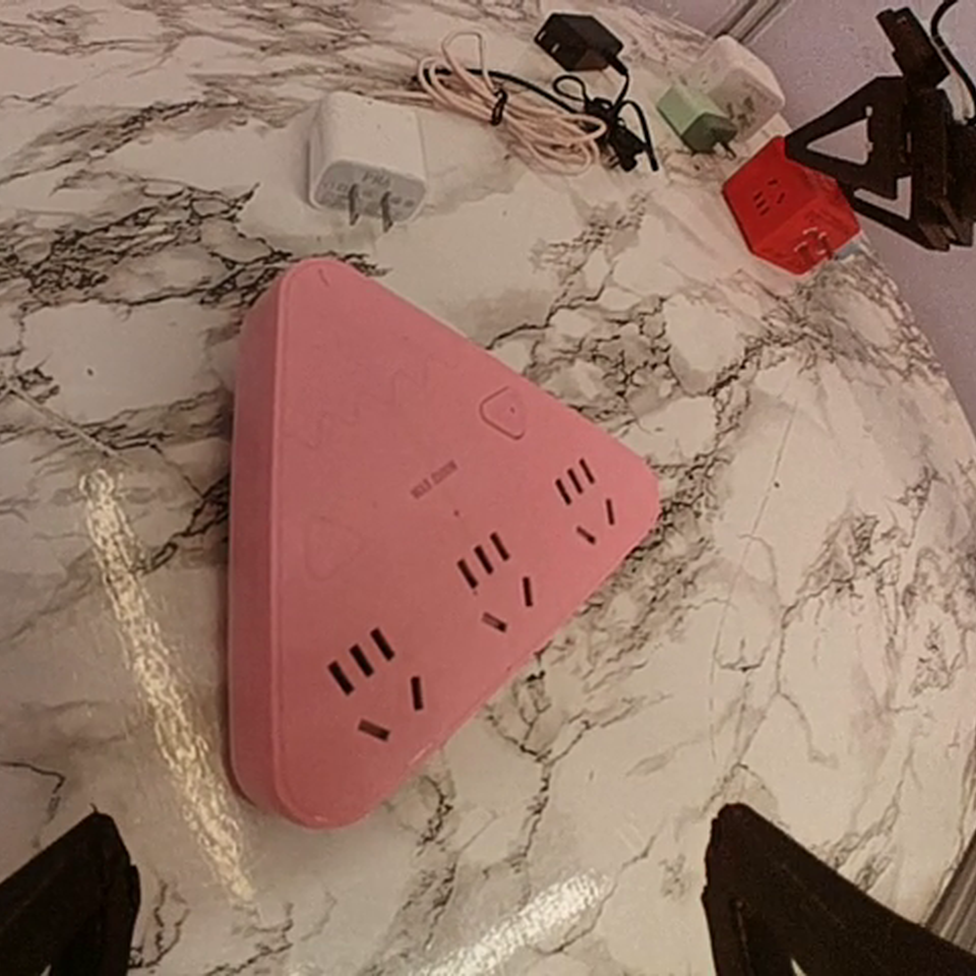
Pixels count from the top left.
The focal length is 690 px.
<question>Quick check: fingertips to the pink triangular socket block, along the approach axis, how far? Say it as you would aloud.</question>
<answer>Nine centimetres</answer>
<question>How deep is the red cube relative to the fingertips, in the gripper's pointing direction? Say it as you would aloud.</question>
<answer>Thirty-two centimetres</answer>
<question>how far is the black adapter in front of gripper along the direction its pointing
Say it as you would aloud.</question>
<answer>Thirty-eight centimetres</answer>
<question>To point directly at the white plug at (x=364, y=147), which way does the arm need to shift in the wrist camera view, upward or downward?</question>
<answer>Up</answer>
